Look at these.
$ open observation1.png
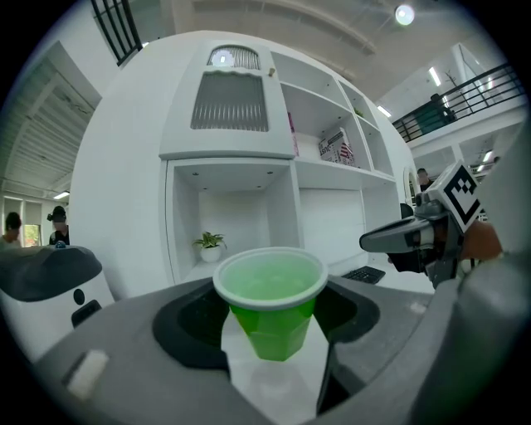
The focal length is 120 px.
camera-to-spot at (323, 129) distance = 55.3 cm.
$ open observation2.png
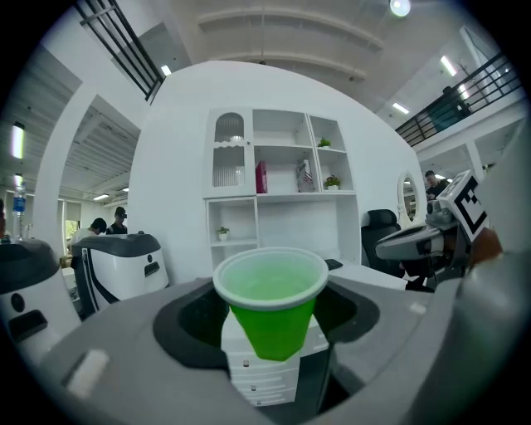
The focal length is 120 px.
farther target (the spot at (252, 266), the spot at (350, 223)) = The spot at (350, 223).
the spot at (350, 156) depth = 103.8 cm.
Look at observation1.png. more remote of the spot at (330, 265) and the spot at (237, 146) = The spot at (330, 265).
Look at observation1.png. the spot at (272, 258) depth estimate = 9.5 cm.
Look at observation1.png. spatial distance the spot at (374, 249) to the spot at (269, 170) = 26.5 cm.
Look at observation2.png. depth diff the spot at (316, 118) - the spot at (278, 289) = 67.0 cm.
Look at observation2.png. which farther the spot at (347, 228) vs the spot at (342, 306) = The spot at (347, 228).
